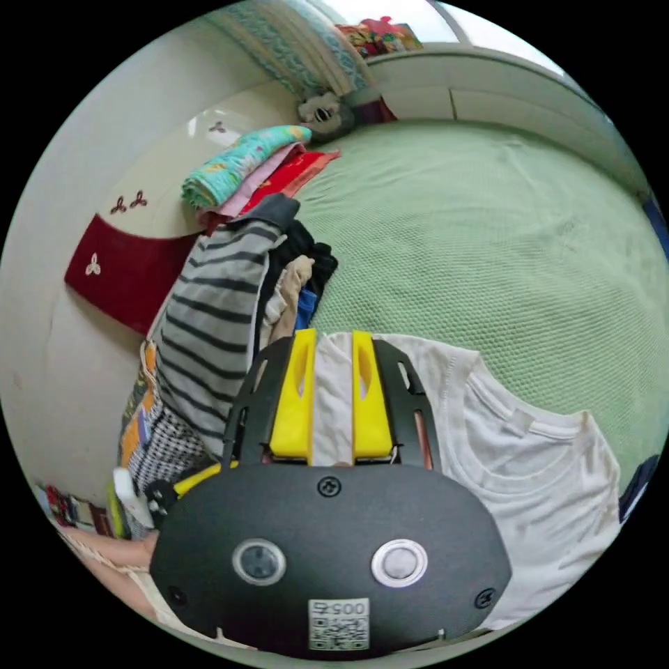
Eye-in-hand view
1. does the spot at pixel (359, 182) exceed 19 cm in distance from the camera
Format: JSON
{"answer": true}
2. Give me the range from the camera to the spot at pixel (256, 270). Use centimeters. Round it. Format: JSON
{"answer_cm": 20}
3. Do you think the spot at pixel (242, 176) or the spot at pixel (378, 328) is closer to the camera? Format: JSON
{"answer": "spot at pixel (378, 328)"}
4. What's the camera depth reading for the spot at pixel (216, 414) in centimeters? Round it. Format: JSON
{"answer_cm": 23}
5. If I'm looking through this camera, how far away is the spot at pixel (202, 320) in centimeters? Round it. Format: JSON
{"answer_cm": 22}
